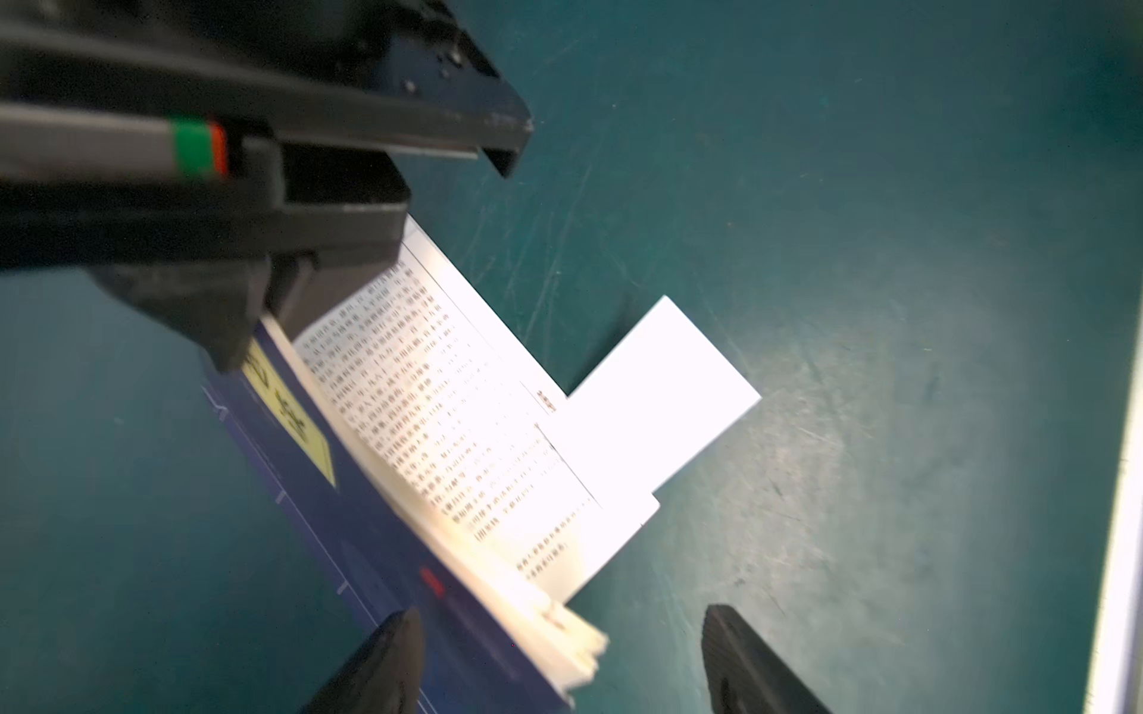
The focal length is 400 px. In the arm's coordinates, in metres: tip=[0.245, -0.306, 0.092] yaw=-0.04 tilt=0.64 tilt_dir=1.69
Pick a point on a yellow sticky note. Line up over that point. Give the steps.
Yellow sticky note: pixel (259, 373)
Spot straight below the gripper: (587, 528)
Error right in the image: about -0.089 m
Error up in the image: about 0.053 m
Image right, in the arm's axes = (cos(yaw), sin(yaw)) = (cos(-0.04), sin(-0.04)) = (0.999, -0.040)
Image up, in the arm's axes = (-sin(yaw), cos(yaw)) = (0.040, 0.999)
Move = error right * image right + error up * image up = -0.089 * (0.999, -0.040) + 0.053 * (0.040, 0.999) = (-0.087, 0.057) m
Target = tip + move = (0.245, -0.306) + (-0.087, 0.057) = (0.158, -0.249) m
Distance to move = sqrt((-0.087)^2 + 0.057^2) = 0.104 m
Lined up before moving (within 0.02 m)? 0.104 >= 0.02, so no
